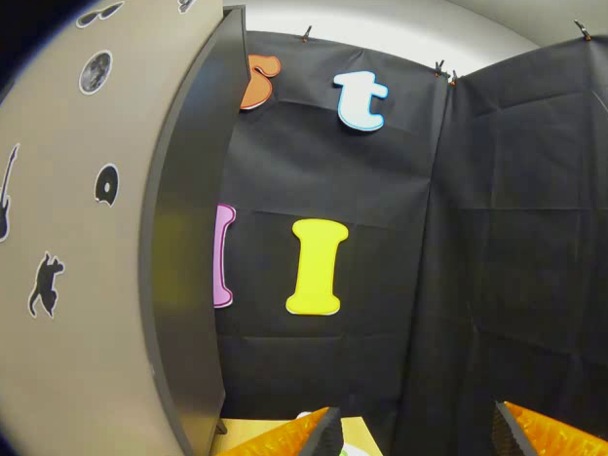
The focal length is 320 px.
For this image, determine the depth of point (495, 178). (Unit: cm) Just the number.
73.2
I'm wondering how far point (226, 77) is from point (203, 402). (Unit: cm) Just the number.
65.0
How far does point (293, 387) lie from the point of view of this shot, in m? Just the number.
0.827
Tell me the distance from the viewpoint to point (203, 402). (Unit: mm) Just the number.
464
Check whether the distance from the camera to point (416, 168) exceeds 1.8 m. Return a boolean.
False
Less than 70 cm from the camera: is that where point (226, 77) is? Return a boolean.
True
